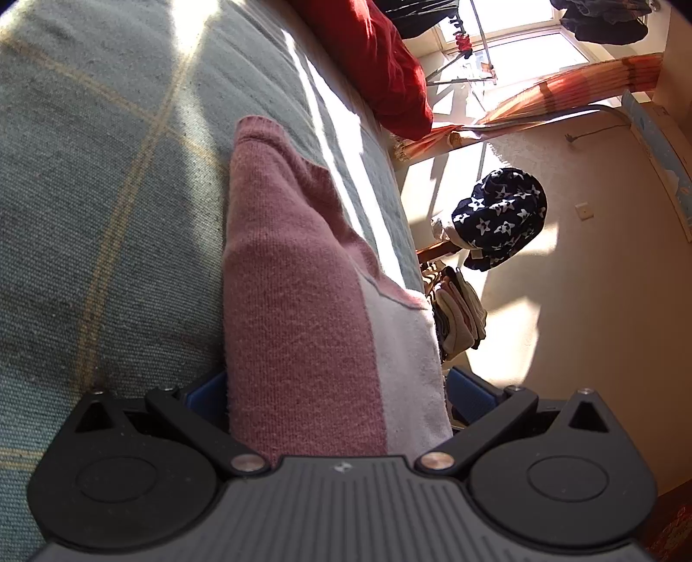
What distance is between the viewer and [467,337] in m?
1.102

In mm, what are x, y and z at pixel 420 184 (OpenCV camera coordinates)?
(468, -645, 1836)

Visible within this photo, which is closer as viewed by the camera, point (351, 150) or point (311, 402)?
point (311, 402)

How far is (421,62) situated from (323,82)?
2312mm

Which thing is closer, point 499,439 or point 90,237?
point 499,439

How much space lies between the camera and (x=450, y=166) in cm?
175.8

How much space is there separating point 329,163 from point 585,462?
357mm

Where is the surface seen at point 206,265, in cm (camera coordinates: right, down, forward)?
(-6.6, -1.3, 14.6)

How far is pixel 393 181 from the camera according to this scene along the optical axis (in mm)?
683

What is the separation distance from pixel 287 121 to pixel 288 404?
25.6cm

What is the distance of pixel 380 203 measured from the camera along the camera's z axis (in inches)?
20.16

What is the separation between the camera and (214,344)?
0.138 meters

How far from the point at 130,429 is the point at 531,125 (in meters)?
2.159

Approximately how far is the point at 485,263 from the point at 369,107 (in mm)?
794

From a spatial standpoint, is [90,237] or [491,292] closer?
[90,237]

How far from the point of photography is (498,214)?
3.244 feet

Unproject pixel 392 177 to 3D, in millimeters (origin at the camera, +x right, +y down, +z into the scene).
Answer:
(117, -269, 718)

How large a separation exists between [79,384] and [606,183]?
203.8 cm

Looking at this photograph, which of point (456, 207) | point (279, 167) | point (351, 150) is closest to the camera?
point (279, 167)

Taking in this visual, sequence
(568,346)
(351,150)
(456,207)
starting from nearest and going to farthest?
(351,150) < (456,207) < (568,346)

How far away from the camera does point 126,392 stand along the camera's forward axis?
0.303 feet

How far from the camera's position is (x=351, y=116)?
0.542 metres

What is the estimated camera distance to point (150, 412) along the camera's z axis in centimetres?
7.9
